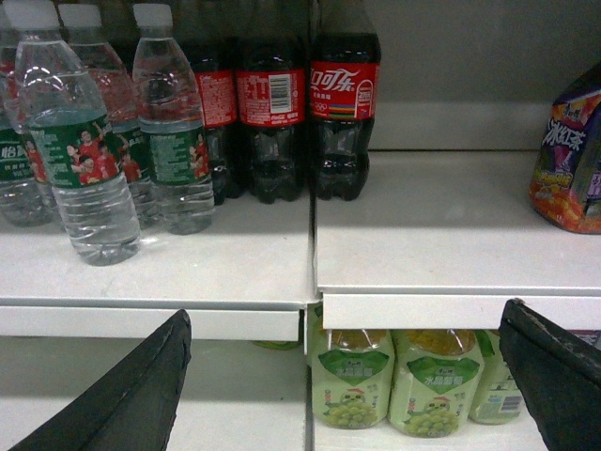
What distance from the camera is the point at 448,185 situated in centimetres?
51.7

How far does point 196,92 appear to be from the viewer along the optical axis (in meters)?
0.372

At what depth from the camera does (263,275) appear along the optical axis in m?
0.360

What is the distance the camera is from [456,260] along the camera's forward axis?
1.168ft

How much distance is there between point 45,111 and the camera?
0.956 feet

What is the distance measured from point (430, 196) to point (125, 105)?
0.366 metres

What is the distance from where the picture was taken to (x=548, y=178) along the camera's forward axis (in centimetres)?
40.3

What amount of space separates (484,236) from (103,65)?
16.27 inches

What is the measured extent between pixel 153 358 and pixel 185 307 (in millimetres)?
267

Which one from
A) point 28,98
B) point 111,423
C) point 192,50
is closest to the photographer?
point 111,423

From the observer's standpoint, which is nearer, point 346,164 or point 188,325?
point 188,325

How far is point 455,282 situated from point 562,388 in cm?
25.9

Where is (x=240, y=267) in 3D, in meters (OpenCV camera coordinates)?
(-0.064, 0.031, 0.371)

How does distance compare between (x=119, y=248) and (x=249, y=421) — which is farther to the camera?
(x=249, y=421)

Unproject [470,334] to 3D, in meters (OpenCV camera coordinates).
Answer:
(0.180, 0.107, 0.410)

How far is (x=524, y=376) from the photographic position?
89 mm

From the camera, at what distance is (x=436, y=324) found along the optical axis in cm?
31.9

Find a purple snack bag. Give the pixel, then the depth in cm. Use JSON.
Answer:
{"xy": [570, 160], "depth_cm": 37.6}
